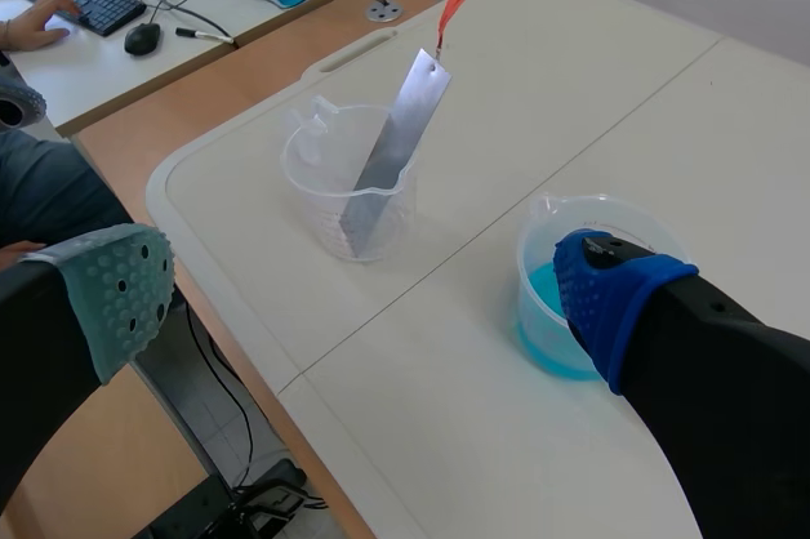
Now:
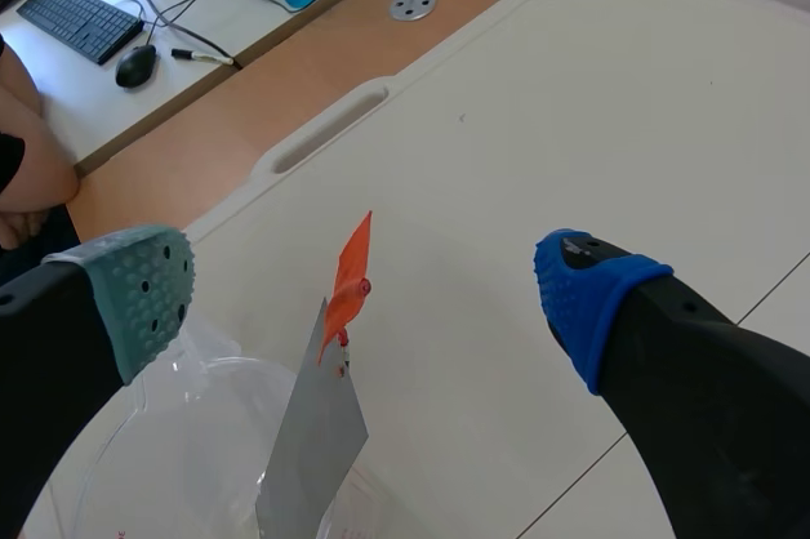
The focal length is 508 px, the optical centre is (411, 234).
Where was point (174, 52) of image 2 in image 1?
[178, 30]
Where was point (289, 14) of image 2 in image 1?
[280, 10]
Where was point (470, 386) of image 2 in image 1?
[458, 170]
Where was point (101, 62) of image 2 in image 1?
[105, 34]
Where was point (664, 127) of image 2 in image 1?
[566, 55]
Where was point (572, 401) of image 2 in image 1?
[516, 173]
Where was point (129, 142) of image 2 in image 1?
[137, 98]
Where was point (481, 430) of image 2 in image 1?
[466, 187]
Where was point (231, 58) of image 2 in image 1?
[231, 38]
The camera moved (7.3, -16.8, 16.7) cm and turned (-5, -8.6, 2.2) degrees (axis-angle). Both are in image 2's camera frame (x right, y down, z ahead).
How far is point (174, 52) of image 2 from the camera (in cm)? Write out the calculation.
Same point in image 1: (178, 30)
Lens distortion: small
With the camera's turn undone = (178, 30) rotated by (5, 8.6, -2.2) degrees = (250, -2)
Shift in x = 250 - 174 = 76 px
Pixels from centre = 250 - 411 = -161 px
Depth = (focal length * move right - pixels from centre * move ahead) / shift = (508 * 7.3 - (-161) * 16.7) / 76 = (3708.4 - (-2688.7)) / 76 = 6397.1 / 76 = 84.2 cm
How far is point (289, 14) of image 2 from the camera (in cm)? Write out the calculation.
Same point in image 1: (280, 10)
Lens distortion: small
With the camera's turn undone = (280, 10) rotated by (5, 8.6, -2.2) degrees = (346, -34)
Shift in x = 346 - 289 = 57 px
Pixels from centre = 346 - 411 = -65 px
Depth = (focal length * move right - pixels from centre * move ahead) / shift = (508 * 7.3 - (-65) * 16.7) / 57 = (3708.4 - (-1085.5)) / 57 = 4793.9 / 57 = 84.1 cm
